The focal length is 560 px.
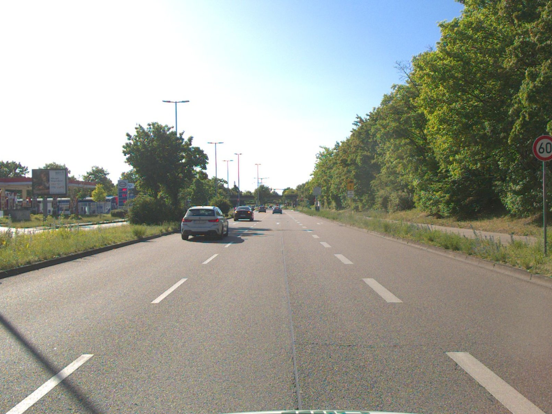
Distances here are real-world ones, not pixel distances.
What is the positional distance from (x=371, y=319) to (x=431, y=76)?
15783 millimetres

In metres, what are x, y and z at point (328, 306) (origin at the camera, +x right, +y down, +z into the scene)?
(0.80, 1.46, 8.58)

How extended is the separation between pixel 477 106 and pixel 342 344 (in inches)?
829

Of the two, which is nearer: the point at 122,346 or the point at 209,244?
the point at 122,346

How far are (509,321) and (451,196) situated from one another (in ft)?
84.4

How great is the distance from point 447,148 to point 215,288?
2027cm

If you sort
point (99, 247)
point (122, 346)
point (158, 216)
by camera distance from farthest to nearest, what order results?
point (158, 216)
point (99, 247)
point (122, 346)

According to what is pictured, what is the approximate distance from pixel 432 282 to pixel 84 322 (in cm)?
665

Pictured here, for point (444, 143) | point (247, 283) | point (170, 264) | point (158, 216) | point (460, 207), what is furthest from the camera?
point (158, 216)

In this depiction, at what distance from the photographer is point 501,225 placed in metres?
25.7

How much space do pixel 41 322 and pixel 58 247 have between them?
9453 millimetres

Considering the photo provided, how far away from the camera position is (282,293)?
9.96 meters

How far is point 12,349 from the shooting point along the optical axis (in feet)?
20.0

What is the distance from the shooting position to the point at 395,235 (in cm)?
2606

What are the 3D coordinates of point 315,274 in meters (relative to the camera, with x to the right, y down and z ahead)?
(0.90, 1.47, 12.68)

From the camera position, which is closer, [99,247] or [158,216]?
[99,247]

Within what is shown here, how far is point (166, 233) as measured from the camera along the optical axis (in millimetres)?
29210

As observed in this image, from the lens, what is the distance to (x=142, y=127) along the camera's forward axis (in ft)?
122

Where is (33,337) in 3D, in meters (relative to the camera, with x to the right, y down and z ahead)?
(-2.82, 1.46, 6.62)

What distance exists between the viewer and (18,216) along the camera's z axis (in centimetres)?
6874

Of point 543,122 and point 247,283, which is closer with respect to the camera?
point 247,283

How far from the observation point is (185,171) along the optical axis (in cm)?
4326

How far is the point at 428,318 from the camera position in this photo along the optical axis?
25.3 feet
